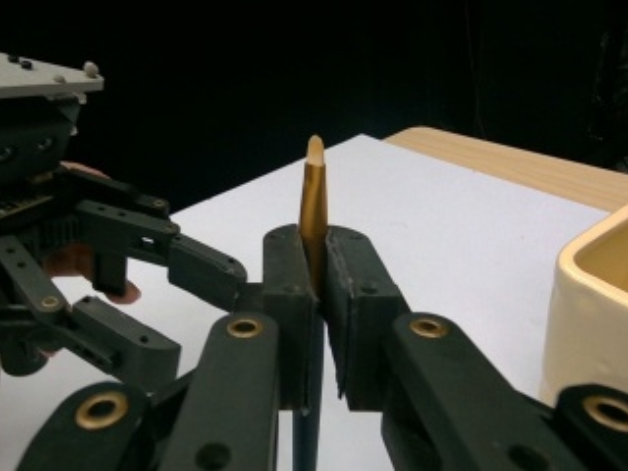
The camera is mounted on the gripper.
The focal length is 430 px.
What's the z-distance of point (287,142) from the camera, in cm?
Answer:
about 139.9 cm
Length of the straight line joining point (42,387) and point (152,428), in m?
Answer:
about 0.332 m
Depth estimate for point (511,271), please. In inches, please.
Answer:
about 13.1 in
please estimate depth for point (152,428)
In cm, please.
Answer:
about 5.9 cm
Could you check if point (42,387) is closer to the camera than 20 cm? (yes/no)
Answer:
no
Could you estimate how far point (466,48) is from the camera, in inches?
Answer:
about 56.6 in
